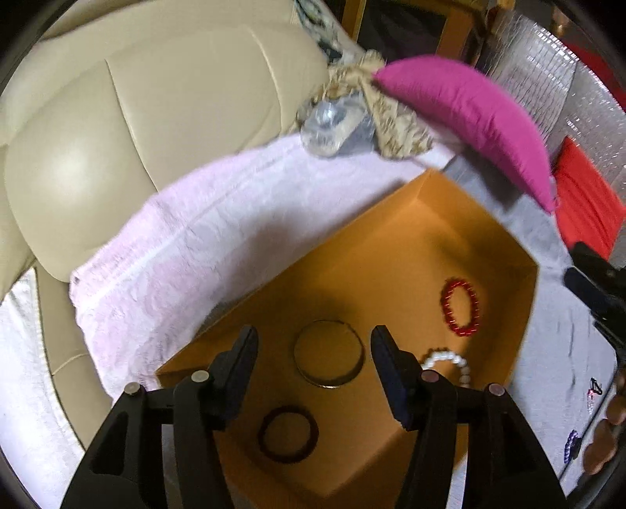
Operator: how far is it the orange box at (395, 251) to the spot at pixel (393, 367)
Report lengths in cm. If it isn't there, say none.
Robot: About 19.6 centimetres.
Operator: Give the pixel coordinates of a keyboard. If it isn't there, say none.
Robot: none
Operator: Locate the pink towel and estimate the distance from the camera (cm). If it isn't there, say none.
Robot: (204, 231), 25.9 centimetres
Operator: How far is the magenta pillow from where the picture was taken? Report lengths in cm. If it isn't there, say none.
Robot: The magenta pillow sits about 27.2 centimetres away.
